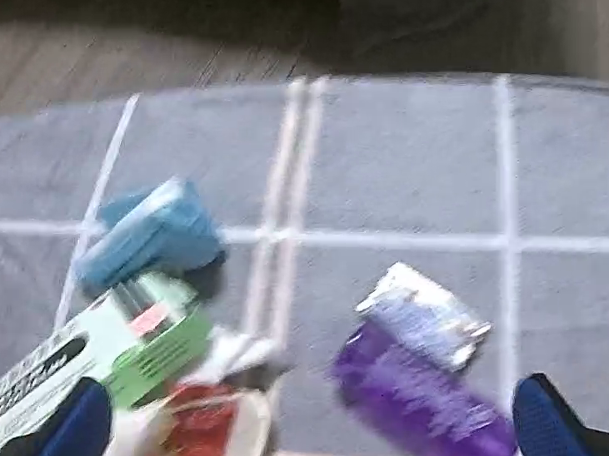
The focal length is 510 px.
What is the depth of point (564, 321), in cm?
23.4
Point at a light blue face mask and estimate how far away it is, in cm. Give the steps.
Position in the image: (163, 228)
Opposite edges: (127, 194), (152, 268)
Size in pixels = √((152 - 127)² + (268 - 194)²) = 78 px
Real size ≈ 4.0 cm
Distance from the camera = focal length · real size / size in pixels = 510 · 4.0 / 78 = 26.2 cm
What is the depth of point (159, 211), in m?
0.245
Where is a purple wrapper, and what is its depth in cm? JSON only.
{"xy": [404, 397], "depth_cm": 20.6}
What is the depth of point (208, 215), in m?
0.265
